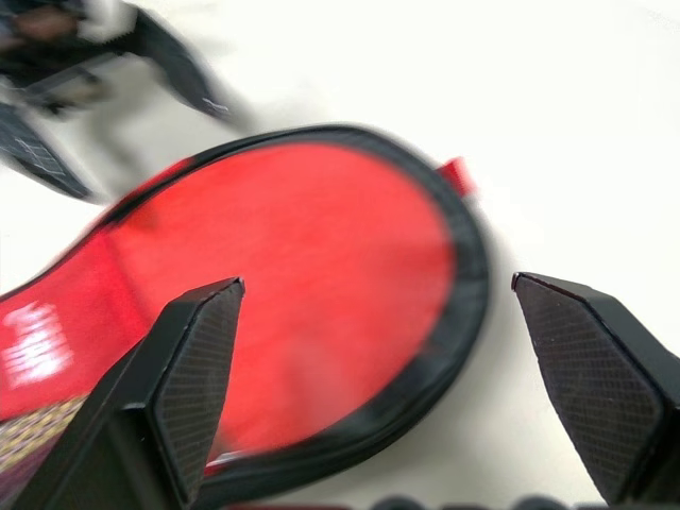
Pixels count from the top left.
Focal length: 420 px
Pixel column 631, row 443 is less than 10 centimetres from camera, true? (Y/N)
Y.
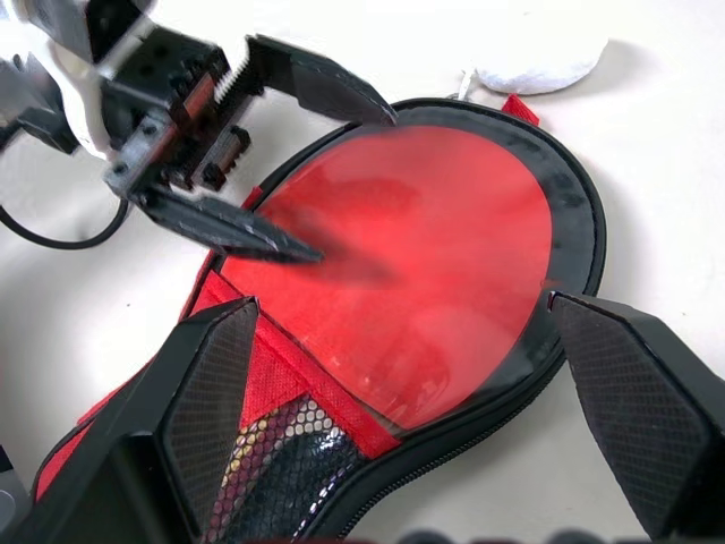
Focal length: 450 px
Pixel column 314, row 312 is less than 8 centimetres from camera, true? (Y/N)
N.
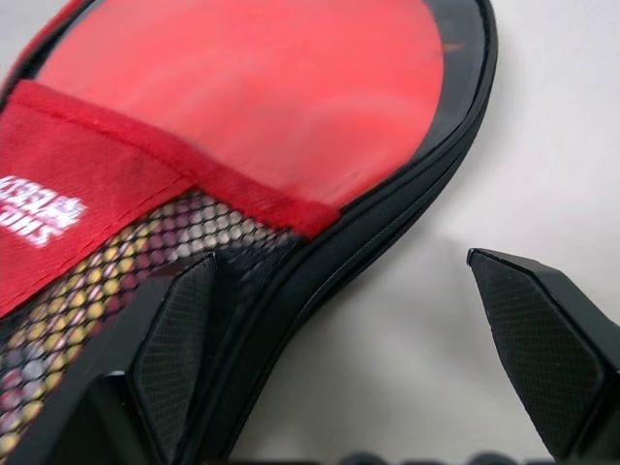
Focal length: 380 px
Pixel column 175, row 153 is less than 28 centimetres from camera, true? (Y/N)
Y.
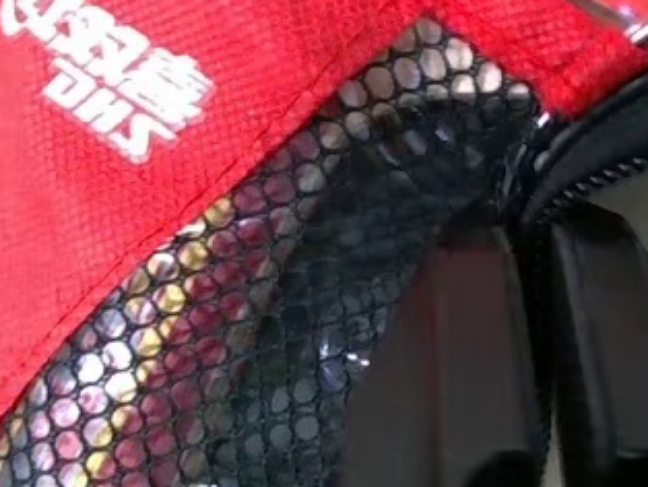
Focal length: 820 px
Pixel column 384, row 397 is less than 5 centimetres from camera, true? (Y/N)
N.
